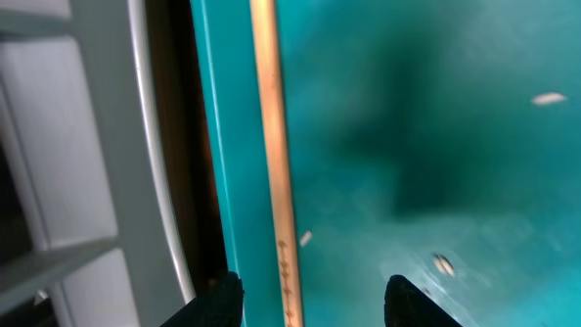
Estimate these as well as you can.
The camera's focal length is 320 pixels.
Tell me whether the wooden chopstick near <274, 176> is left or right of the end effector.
left
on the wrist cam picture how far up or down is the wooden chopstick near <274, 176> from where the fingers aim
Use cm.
up: 1.9
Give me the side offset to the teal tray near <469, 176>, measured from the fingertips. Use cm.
right: 5.2
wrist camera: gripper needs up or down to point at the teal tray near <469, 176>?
up
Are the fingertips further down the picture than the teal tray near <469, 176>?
yes
